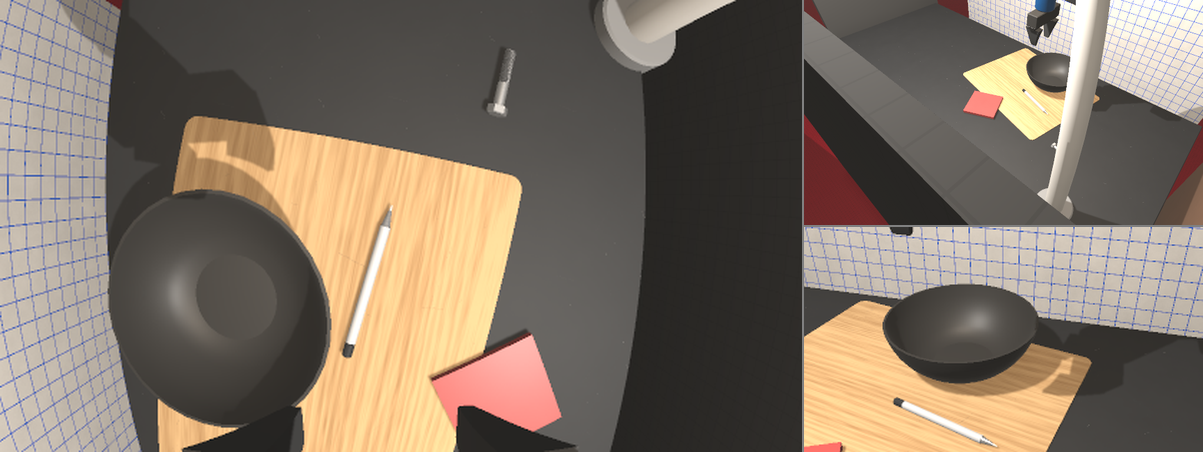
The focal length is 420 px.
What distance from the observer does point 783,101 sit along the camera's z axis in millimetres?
360

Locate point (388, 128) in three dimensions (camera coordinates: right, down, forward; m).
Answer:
(-0.011, -0.084, 0.354)

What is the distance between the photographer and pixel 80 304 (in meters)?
0.563

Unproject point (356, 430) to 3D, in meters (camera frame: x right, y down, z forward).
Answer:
(-0.042, 0.196, 0.371)

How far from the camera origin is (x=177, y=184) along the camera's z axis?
349 mm

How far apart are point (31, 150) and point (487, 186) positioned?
0.625 m

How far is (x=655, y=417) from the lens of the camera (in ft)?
2.019

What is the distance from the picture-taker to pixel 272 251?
13.57 inches

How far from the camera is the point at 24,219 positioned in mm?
434

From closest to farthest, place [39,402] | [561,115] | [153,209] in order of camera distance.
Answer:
[153,209]
[561,115]
[39,402]

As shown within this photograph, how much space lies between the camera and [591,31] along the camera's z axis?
35.3 cm

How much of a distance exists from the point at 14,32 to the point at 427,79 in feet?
1.905

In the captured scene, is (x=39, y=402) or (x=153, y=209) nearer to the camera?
(x=153, y=209)

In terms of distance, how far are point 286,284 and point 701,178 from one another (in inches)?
24.45

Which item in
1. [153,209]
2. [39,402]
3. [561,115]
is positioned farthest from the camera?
[39,402]

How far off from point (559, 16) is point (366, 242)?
0.283m

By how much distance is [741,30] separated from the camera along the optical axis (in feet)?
1.354

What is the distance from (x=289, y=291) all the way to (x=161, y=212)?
0.423 ft

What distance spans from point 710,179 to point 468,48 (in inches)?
18.07

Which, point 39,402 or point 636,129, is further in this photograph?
point 39,402

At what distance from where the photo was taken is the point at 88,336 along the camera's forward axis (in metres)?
0.574

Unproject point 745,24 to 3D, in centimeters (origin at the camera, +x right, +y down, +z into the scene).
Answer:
(48.3, -28.4, 40.2)
